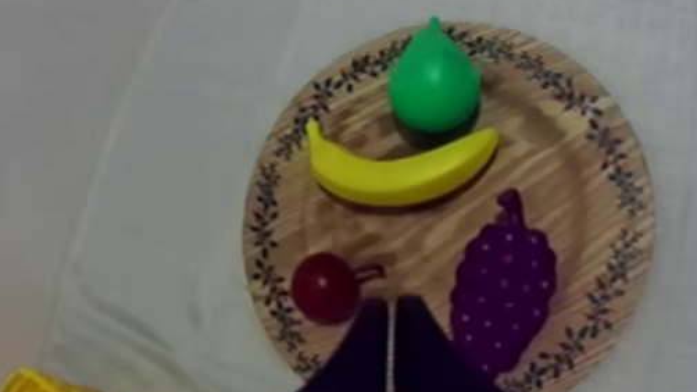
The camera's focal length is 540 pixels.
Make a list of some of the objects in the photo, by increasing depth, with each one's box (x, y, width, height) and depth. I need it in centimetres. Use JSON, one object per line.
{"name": "purple toy grapes", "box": [450, 189, 107, 190], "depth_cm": 33.4}
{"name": "green toy pear", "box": [389, 17, 91, 118], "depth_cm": 38.0}
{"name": "red toy cherry", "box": [290, 253, 95, 71], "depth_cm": 38.2}
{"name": "yellow toy banana", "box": [305, 120, 193, 87], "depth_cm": 38.3}

